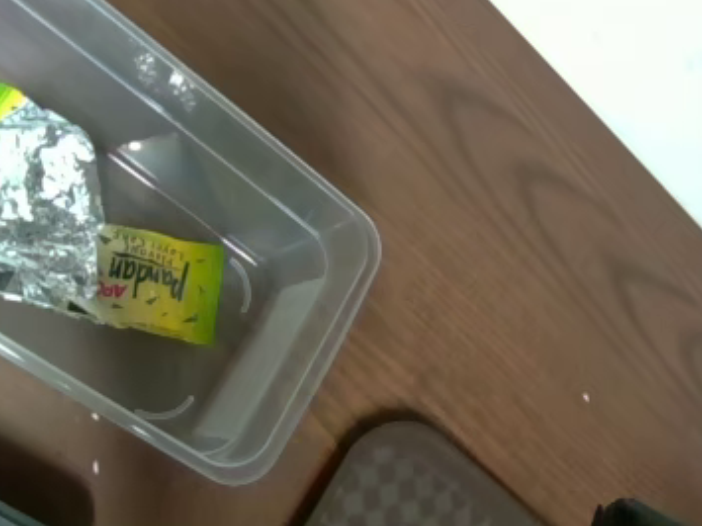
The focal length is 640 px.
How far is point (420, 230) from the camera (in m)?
0.424
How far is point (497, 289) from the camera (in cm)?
44.3
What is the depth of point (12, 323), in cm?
30.6
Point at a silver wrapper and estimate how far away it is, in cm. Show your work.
Location: (30, 202)
Endpoints: (19, 299), (40, 108)
Apparent span = √((40 - 19)² + (299 - 108)²) = 192 px
Real span ≈ 8.7 cm
Depth = focal length · real span / apparent span = 640 · 8.7 / 192 = 29.0 cm
